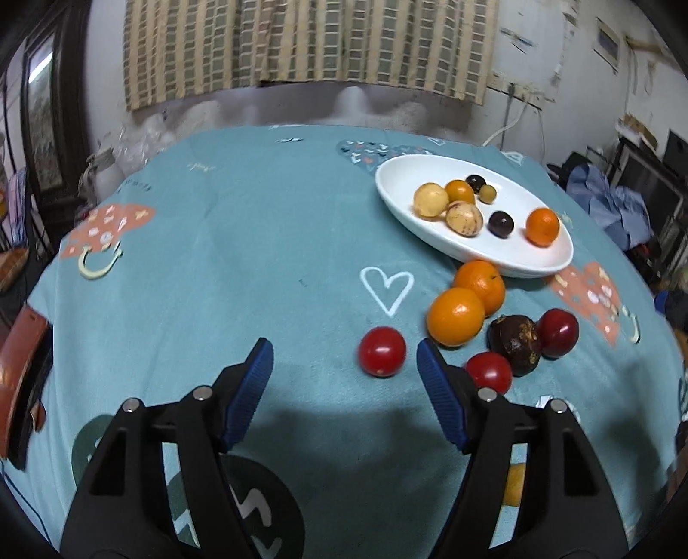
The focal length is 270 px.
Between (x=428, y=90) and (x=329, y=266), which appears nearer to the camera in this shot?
(x=329, y=266)

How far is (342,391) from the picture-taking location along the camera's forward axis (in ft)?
0.465

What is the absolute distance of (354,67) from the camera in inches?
29.76

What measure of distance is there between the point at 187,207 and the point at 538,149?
1422 millimetres

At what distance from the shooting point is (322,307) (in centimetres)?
18.4

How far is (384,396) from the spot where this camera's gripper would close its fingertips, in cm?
4.6

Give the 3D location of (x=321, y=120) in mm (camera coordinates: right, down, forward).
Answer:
(-85, -601, 921)

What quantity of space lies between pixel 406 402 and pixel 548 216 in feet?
0.858

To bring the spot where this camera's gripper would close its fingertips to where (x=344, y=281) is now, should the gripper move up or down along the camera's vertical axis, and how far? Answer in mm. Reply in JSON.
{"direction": "up", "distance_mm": 28}

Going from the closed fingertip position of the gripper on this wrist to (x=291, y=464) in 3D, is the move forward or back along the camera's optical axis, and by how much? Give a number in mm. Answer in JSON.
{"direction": "back", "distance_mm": 22}

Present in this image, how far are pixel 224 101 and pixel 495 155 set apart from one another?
3.223 feet

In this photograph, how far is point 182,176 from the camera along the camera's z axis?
320 mm

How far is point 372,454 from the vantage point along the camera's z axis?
4.53 inches

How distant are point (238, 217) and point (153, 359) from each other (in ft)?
0.544

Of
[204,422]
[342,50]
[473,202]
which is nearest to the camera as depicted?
[204,422]

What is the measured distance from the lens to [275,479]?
100 mm

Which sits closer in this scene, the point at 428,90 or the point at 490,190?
the point at 490,190

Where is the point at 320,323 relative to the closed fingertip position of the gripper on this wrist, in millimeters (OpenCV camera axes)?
(-15, -1, 44)

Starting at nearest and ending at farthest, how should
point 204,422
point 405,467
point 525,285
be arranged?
point 204,422, point 405,467, point 525,285

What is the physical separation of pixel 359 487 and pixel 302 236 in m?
0.203

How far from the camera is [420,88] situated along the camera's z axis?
2.448 ft

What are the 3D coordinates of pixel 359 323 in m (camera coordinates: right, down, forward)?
(0.011, 0.034, 0.177)

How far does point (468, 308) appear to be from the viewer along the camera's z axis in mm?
151

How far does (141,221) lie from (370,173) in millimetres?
305

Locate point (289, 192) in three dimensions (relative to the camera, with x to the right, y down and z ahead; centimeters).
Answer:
(-6.4, -9.4, 29.7)

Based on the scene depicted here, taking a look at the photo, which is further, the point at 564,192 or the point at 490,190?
the point at 564,192

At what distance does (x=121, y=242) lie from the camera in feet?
0.682
